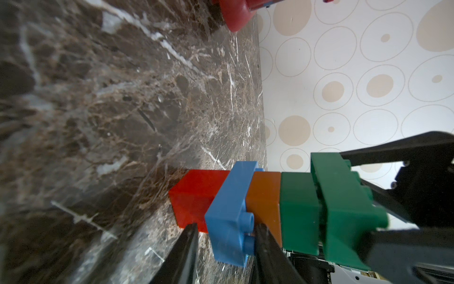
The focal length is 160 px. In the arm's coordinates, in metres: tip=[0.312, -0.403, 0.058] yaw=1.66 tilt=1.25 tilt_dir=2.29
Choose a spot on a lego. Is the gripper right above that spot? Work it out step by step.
Lego: pixel (262, 197)
Where the gripper would land: (224, 231)
Offset right in the picture: about 0.003 m
Offset up in the picture: about 0.020 m
Picture right, in the arm's axes = (cos(yaw), sin(yaw)) = (cos(1.66), sin(1.66)) = (-0.089, 0.996)
Picture up, in the arm's axes = (-sin(yaw), cos(yaw)) = (-0.996, -0.089)
Move = offset right * picture right + offset up * picture up = 0.003 * (-0.089, 0.996) + 0.020 * (-0.996, -0.089) = (-0.020, 0.001) m
Goal = tip + move = (0.312, -0.403) + (-0.020, 0.001) = (0.292, -0.402) m
Distance to move = sqrt((-0.020)^2 + 0.001^2) = 0.02002 m
Lined up (within 0.02 m)? 0.02002 >= 0.02, so no
